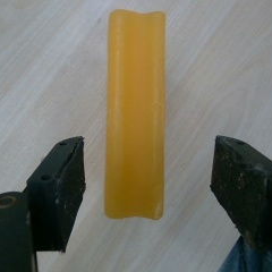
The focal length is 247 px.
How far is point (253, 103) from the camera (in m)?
0.203
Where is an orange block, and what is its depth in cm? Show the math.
Location: (135, 113)
Endpoints: (106, 113), (164, 115)
Apparent size = √((164 - 106)² + (115 - 113)²) = 58 px
True size ≈ 2.9 cm
Distance from the camera = focal length × true size / apparent size = 247 × 2.9 / 58 = 12.3 cm
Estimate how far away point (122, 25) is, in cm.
12.5
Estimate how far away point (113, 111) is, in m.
0.122
